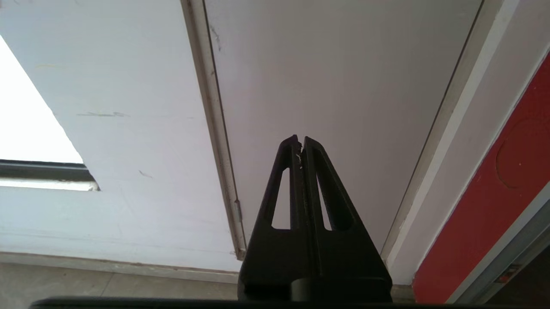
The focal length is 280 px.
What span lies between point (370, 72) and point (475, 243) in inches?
18.88

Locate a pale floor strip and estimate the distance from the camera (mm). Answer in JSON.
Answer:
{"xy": [107, 285], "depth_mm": 1195}

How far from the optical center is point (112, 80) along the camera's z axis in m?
0.632

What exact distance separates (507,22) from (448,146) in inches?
10.43

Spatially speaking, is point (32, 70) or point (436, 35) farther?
point (32, 70)

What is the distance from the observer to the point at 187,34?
0.550 meters

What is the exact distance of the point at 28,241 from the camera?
118.2 cm

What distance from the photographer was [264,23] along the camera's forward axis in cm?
55.0

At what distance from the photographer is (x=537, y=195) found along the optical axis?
19.69 inches

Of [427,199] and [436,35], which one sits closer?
[436,35]

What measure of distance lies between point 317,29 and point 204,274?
1.031 metres

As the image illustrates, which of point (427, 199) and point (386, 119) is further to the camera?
point (427, 199)

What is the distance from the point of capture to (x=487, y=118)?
58.9cm

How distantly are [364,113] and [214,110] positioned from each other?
1.176 ft

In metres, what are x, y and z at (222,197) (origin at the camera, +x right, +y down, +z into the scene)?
(-0.162, 0.121, 0.850)

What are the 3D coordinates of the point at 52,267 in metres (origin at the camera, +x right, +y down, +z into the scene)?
(-1.020, 0.500, 1.267)

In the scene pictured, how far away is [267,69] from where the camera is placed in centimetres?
60.8

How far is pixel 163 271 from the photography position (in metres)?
1.175
